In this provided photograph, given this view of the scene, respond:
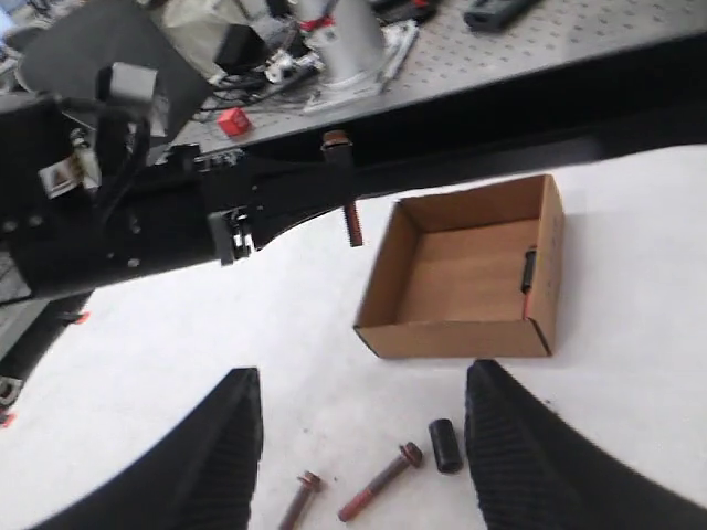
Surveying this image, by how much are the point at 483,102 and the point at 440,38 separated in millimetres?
186

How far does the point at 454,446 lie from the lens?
1.235ft

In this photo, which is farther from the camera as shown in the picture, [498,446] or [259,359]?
[259,359]

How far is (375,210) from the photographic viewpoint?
0.622m

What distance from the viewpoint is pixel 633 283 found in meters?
0.408

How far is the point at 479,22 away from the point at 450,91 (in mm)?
154

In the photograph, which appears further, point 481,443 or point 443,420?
point 443,420

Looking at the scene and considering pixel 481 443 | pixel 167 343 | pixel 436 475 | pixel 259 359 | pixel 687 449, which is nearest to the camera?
pixel 481 443

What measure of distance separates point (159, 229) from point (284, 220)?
0.247 ft

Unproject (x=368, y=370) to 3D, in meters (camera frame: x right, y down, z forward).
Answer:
(0.010, 0.112, 0.472)

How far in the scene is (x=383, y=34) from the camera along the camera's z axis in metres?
0.755

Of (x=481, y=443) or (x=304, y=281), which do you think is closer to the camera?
(x=481, y=443)

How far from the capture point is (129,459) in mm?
540

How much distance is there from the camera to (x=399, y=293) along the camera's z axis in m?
0.509

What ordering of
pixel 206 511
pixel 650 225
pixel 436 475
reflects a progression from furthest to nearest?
pixel 650 225
pixel 436 475
pixel 206 511

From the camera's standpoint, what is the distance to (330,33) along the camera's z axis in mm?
698

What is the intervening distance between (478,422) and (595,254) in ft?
1.226

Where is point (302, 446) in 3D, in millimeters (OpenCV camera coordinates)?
(-46, 170, 452)

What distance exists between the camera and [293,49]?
0.853 metres

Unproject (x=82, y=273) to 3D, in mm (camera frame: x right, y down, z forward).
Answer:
(-151, 17, 299)

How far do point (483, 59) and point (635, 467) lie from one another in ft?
1.491

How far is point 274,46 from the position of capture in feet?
3.235

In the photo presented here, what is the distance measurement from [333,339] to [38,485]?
362mm
